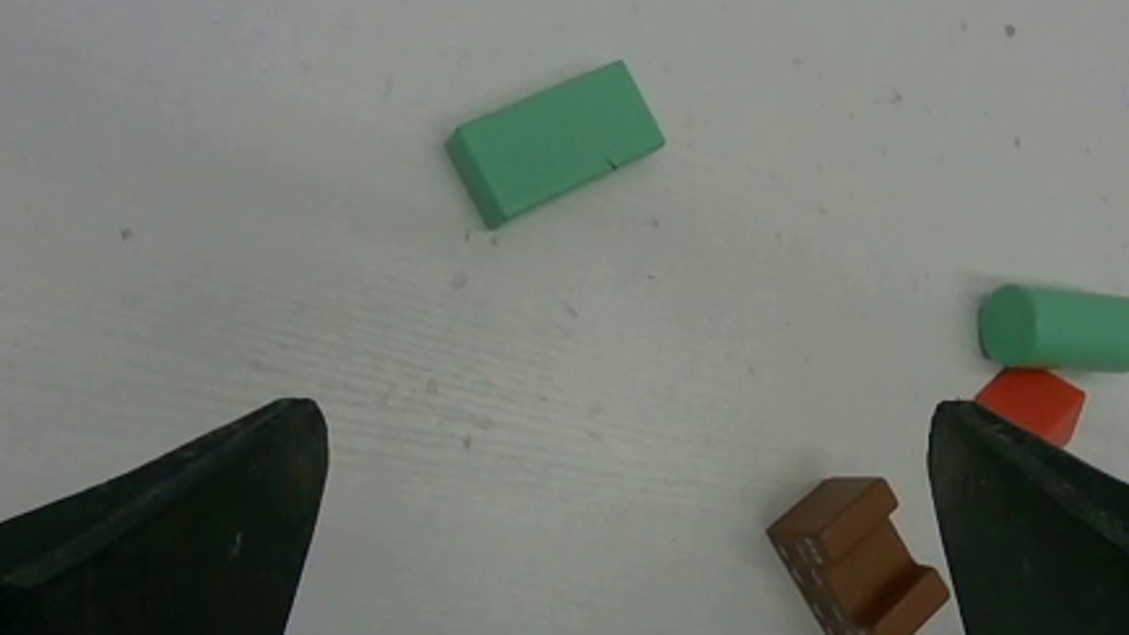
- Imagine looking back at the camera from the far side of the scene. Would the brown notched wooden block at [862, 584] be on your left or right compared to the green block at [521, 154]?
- Left.
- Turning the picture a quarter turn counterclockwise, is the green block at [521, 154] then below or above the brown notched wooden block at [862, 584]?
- Below.
